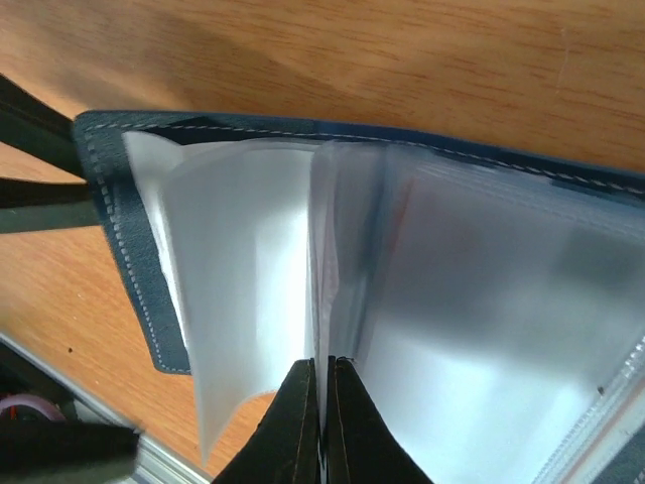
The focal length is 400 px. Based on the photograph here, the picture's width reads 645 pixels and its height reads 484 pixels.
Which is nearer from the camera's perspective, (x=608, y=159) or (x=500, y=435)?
(x=608, y=159)

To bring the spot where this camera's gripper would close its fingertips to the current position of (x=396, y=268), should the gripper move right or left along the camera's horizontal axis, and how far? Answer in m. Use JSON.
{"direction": "right", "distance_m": 0.019}

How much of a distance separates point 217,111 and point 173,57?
20 millimetres

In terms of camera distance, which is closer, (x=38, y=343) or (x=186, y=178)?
(x=186, y=178)

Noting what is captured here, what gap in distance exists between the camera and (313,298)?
111 millimetres

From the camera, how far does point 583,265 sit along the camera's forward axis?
7.8cm

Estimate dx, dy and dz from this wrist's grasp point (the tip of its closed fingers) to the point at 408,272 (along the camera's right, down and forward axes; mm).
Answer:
(21, -26, 2)

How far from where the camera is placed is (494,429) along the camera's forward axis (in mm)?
105

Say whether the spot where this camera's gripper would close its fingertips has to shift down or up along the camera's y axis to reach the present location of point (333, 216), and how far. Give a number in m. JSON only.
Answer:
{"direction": "up", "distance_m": 0.040}

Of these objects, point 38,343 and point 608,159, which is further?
point 38,343

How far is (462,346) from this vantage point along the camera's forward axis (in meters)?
0.10

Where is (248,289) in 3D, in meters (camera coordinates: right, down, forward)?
(-0.021, 0.015, 0.118)

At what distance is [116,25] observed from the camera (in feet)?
0.40

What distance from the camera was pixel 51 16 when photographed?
0.439ft

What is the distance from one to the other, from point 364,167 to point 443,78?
0.03 metres

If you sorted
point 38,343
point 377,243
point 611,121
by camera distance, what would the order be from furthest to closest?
point 38,343, point 377,243, point 611,121

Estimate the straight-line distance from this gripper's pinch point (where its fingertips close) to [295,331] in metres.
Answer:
0.03

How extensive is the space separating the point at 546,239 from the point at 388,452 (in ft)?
0.17

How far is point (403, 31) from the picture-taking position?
8.6cm

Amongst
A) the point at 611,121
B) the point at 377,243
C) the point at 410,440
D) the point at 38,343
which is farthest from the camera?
the point at 38,343

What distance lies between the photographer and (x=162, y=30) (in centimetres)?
11.5

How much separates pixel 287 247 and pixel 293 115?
0.04 metres

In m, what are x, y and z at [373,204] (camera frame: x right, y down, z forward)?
(0.013, -0.008, 0.095)

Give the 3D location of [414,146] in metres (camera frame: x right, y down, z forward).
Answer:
(0.022, -0.022, 0.093)

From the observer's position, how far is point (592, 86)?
7.5 centimetres

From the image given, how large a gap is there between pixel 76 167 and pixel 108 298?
122mm
